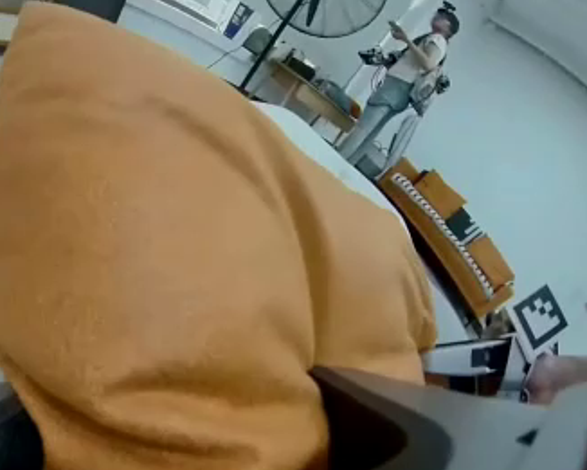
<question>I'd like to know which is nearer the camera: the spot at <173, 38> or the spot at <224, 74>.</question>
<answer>the spot at <173, 38></answer>
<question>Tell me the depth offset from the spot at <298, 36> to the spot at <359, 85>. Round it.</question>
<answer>about 0.7 meters</answer>
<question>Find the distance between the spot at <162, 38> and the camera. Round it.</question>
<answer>about 1.5 meters</answer>
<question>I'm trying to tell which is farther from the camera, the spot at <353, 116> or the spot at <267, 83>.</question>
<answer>the spot at <353, 116></answer>
